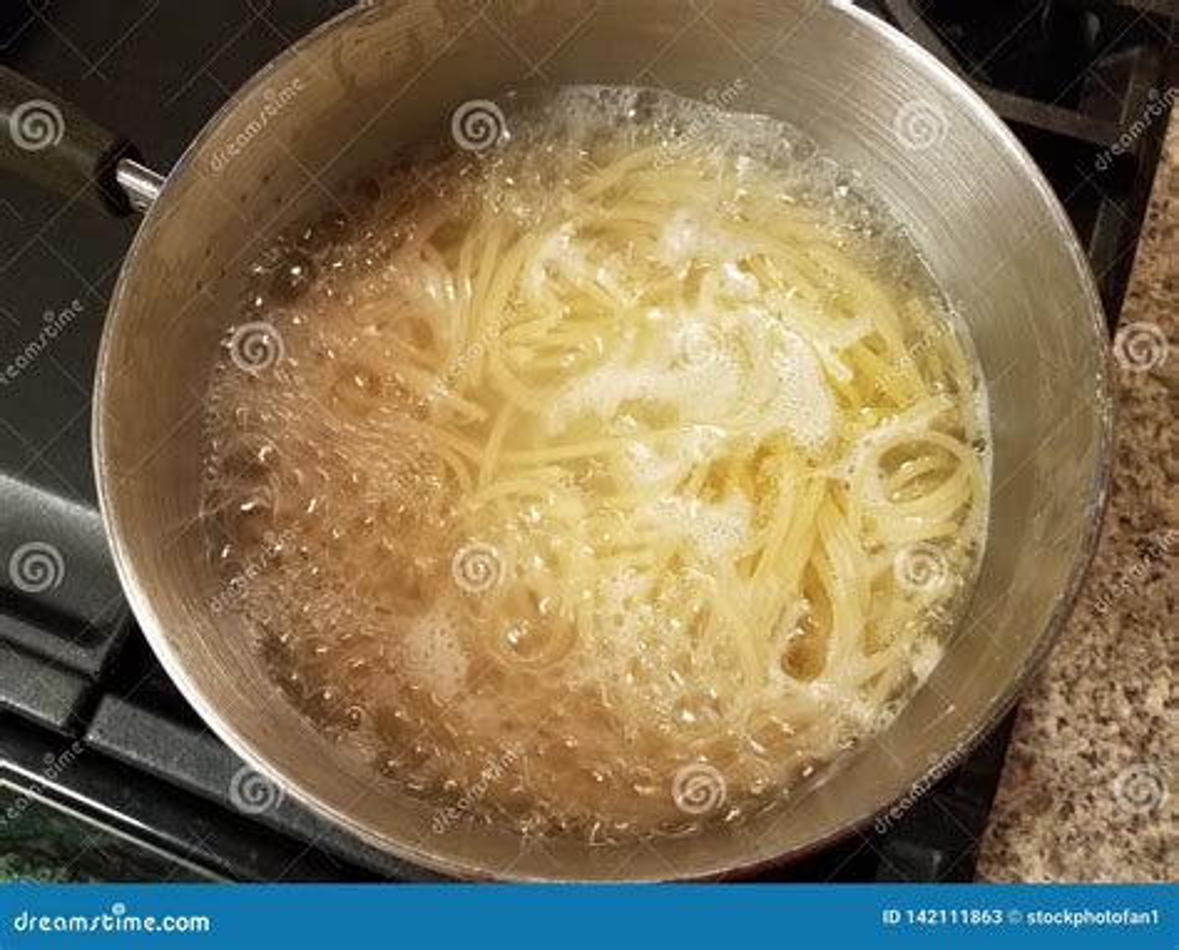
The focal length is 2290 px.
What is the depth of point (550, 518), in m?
0.612
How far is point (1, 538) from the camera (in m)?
0.636
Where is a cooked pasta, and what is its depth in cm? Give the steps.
Position in the image: (600, 471)
Opposite edges: (205, 516), (981, 419)
Apparent size = sqrt((981 - 205)^2 + (516 - 419)^2) = 782 px
True size: about 21.0 cm
Distance = focal length * true size / apparent size = 2290 * 21.0 / 782 = 61.5 cm
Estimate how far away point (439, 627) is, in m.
0.603
